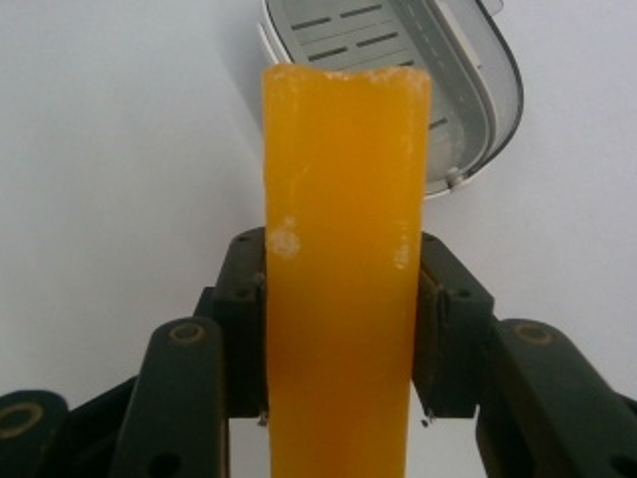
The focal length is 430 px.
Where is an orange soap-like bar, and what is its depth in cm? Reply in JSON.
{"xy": [345, 118], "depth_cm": 7.4}
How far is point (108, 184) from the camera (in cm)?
22.0
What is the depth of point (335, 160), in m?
0.076
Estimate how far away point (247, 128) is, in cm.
22.8
